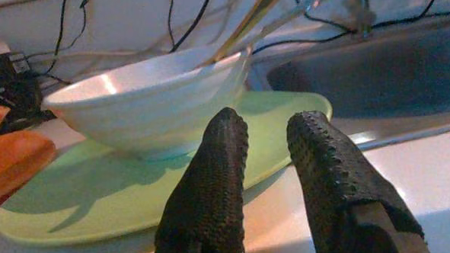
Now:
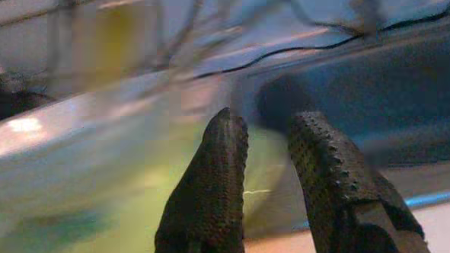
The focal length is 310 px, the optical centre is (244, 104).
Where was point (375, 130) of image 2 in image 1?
[363, 114]
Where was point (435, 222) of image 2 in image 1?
[445, 145]
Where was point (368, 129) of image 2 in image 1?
[356, 113]
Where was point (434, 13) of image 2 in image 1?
[413, 15]
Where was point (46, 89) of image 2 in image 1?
[52, 69]
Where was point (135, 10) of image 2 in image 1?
out of view
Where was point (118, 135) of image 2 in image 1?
[220, 81]
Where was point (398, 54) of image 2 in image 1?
[384, 48]
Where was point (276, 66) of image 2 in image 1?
[278, 55]
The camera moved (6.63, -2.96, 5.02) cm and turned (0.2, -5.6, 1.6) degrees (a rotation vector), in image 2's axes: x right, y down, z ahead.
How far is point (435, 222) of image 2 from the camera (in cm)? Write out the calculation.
Match in image 1: (445, 145)
Lens distortion: small
With the camera's turn undone = (445, 145) rotated by (-0.2, 5.6, -1.6) degrees = (492, 143)
Disparity in y = 143 - 222 = -79 px
Pixels from centre = 143 - 104 = 39 px
Depth = (focal length * move down - pixels from centre * move ahead) / disparity = (310 * (-2.96) - 39 * 5.02) / (-79) = (-917.6 - 195.78) / (-79) = -1113.38 / (-79) = 14.1 cm
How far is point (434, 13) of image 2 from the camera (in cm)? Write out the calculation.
Match in image 1: (413, 15)
Lens distortion: small
With the camera's turn undone = (413, 15) rotated by (-0.2, 5.6, -1.6) degrees = (452, 5)
Disparity in x = 452 - 434 = 18 px
Pixels from centre = 452 - 244 = 208 px
Depth = (focal length * move right - pixels from centre * move ahead) / disparity = (310 * 6.63 - 208 * 5.02) / 18 = (2055.3 - 1044.16) / 18 = 1011.14 / 18 = 56.2 cm
